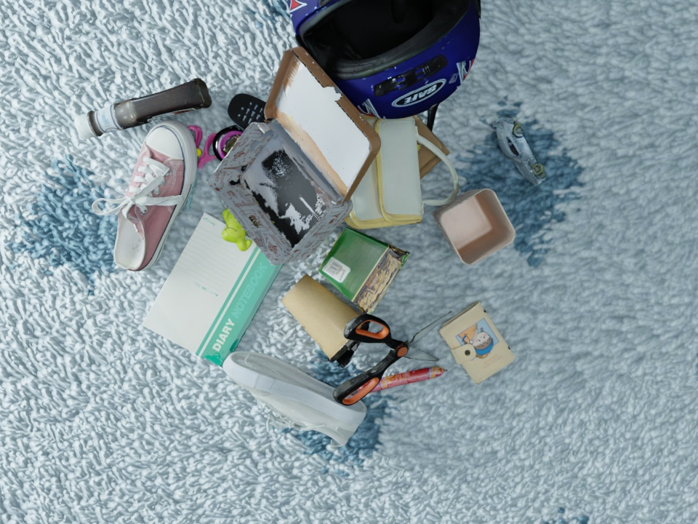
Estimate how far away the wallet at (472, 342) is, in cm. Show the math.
Edge pixels: (456, 314), (495, 373)
True size across the line of sight ≈ 11.5 cm
Size in pixels = √((495 − 456)² + (373 − 314)²) = 71 px
Focal length ≈ 670 px
Distance = focal length × true size ÷ size in pixels = 670 × 11.5 ÷ 71 = 108.5 cm
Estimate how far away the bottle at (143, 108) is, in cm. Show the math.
Edge pixels: (77, 130), (208, 90)
True size across the line of sight ≈ 20.3 cm
Size in pixels = √((208 − 77)² + (130 − 90)²) = 137 px
Distance = focal length × true size ÷ size in pixels = 670 × 20.3 ÷ 137 = 99.3 cm
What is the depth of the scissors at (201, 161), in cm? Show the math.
Edge pixels: (191, 125), (186, 210)
True size across the line of sight ≈ 13.2 cm
Size in pixels = √((191 − 186)² + (210 − 125)²) = 85 px
Distance = focal length × true size ÷ size in pixels = 670 × 13.2 ÷ 85 = 104.0 cm
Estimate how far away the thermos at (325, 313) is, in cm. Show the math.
Edge pixels: (291, 287), (347, 348)
True size across the line of sight ≈ 13.1 cm
Size in pixels = √((347 − 291)² + (348 − 287)²) = 83 px
Distance = focal length × true size ÷ size in pixels = 670 × 13.1 ÷ 83 = 105.7 cm
